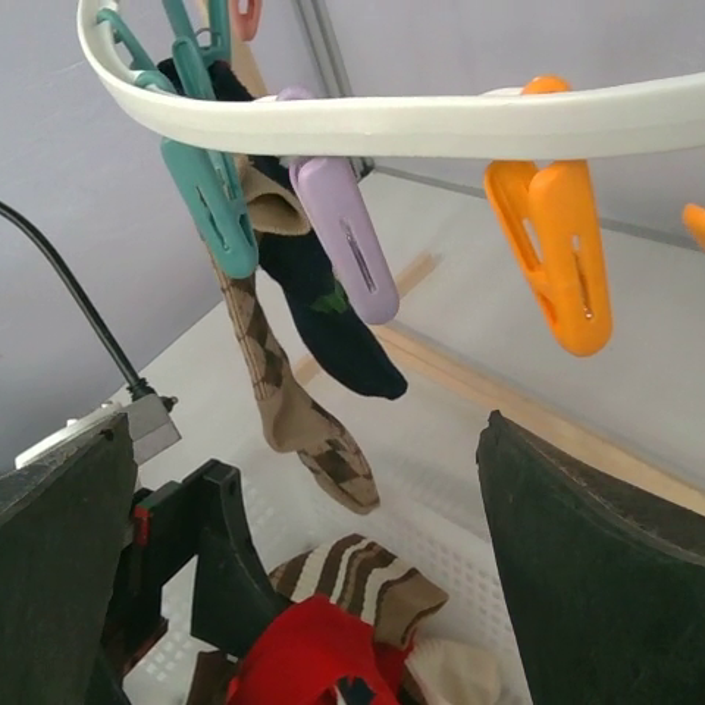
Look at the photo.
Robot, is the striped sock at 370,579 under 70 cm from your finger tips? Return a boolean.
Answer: True
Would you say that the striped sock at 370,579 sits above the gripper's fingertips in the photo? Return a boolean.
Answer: False
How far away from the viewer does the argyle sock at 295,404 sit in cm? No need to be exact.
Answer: 34 cm
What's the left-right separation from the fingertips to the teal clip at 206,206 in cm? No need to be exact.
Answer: 4 cm left
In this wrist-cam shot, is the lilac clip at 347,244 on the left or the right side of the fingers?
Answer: Right
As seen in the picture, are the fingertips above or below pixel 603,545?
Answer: Above
